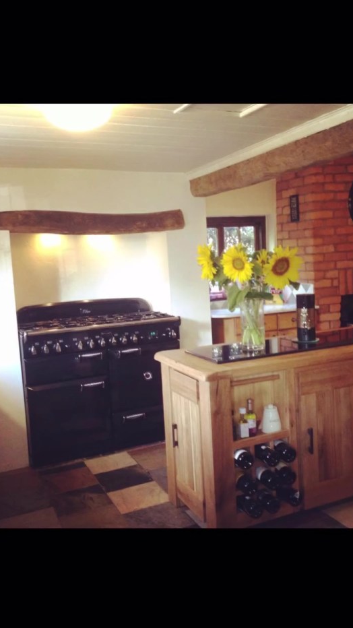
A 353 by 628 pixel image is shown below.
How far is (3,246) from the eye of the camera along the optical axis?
12.4 ft

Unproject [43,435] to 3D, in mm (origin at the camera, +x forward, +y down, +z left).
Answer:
(3839, 918, 1004)

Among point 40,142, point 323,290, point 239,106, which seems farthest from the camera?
point 323,290

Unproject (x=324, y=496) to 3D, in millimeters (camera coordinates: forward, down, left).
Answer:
(2787, 1004, -812)

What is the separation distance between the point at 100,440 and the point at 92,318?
105 cm

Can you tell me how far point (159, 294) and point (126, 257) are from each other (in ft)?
1.56

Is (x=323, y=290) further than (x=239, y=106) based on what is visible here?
Yes

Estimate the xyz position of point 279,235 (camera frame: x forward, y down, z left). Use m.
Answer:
(5.27, -0.81, -1.07)

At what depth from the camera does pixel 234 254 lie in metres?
2.64

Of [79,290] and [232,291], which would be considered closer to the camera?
[232,291]

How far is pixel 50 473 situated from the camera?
3756 mm

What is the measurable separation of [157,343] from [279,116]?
2102mm

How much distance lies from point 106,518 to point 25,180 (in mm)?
2511

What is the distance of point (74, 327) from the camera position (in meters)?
3.91

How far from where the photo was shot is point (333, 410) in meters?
2.79

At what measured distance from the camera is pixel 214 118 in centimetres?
271

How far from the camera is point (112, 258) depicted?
470cm

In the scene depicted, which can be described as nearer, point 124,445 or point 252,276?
point 252,276

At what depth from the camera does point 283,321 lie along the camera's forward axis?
5.48 meters

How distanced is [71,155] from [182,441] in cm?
210

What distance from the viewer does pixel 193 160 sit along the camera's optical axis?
3909 millimetres

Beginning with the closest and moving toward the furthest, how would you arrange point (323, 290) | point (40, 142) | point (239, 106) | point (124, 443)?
point (239, 106) → point (40, 142) → point (124, 443) → point (323, 290)

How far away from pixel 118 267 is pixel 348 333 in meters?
2.34
